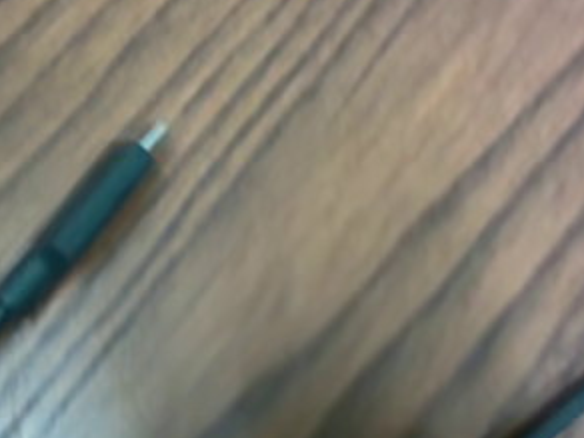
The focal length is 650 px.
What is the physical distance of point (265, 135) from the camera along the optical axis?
0.124 metres

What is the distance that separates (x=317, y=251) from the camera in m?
0.117

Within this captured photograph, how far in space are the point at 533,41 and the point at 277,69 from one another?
52 mm

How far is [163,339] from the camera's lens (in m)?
0.105

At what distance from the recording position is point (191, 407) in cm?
10.2

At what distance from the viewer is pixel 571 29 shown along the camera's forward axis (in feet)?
0.481

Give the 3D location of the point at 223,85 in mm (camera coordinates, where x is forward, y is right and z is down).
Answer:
(127, -14, -26)

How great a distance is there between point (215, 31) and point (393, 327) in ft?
0.219

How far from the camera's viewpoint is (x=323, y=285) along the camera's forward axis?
4.50 inches

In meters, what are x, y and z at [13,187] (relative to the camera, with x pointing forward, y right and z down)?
(0.111, -0.050, -0.006)

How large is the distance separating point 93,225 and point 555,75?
9.4 cm

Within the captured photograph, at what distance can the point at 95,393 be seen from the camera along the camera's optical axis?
0.326ft

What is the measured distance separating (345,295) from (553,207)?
4.2 centimetres

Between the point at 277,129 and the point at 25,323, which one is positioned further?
the point at 277,129

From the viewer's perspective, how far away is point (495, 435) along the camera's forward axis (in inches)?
4.31

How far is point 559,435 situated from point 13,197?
0.325 ft

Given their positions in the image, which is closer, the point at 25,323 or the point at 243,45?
the point at 25,323

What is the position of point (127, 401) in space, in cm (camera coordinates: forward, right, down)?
(10.0, -2.6, 2.9)

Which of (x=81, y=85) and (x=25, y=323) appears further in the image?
(x=81, y=85)

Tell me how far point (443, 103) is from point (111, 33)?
0.066 meters

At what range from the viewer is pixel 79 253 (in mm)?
107
